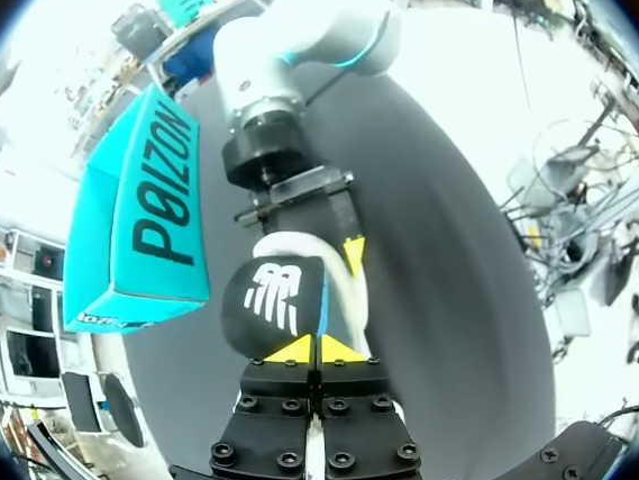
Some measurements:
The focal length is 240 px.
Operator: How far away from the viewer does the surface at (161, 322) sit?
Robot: Approx. 325 millimetres
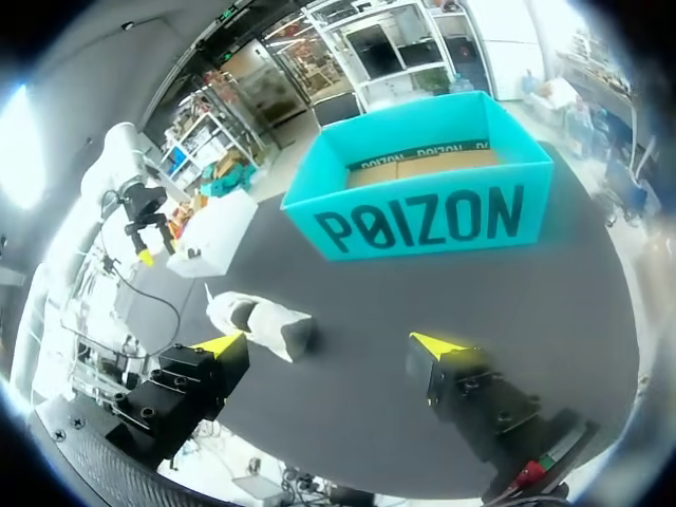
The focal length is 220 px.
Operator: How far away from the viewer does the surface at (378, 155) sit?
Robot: Approx. 516 millimetres
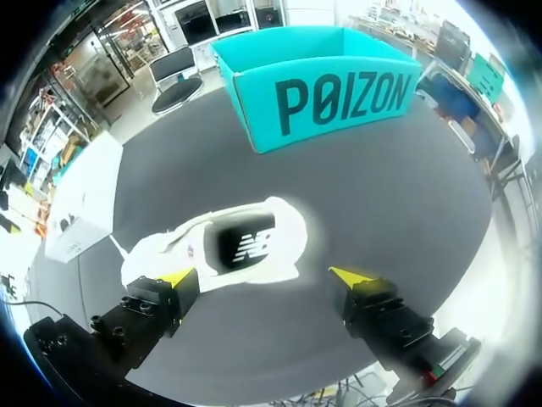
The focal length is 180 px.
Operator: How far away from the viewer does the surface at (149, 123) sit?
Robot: Approx. 1773 millimetres
